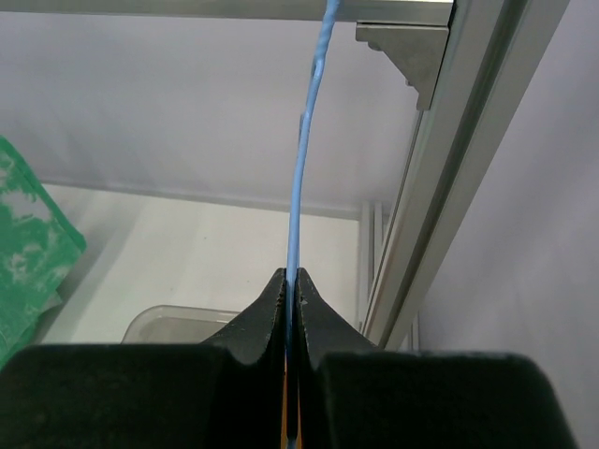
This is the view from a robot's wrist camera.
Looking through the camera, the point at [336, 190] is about 0.713 m away.
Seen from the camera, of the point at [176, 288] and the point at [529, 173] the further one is the point at [176, 288].
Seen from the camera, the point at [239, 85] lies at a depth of 0.576 m.
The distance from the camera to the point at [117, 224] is 0.730 m.
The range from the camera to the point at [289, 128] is 0.623 m.
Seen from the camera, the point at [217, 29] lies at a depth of 0.513 m.
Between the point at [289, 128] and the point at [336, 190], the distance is 0.159 m.
